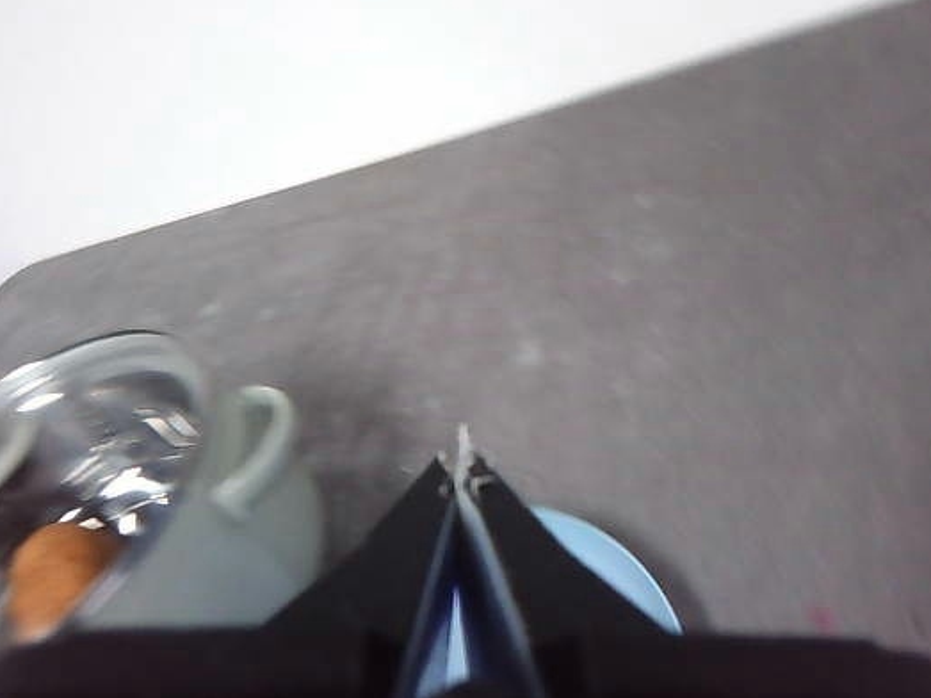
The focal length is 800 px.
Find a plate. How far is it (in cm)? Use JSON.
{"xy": [632, 579], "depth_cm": 37.2}
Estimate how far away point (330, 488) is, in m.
0.527
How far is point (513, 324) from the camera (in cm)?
56.9
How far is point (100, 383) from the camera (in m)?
0.495
